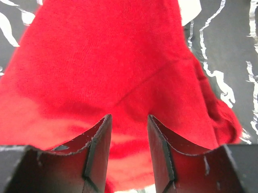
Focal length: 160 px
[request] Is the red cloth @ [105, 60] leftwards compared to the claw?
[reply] Yes.
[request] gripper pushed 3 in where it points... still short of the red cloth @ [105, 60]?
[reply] No.
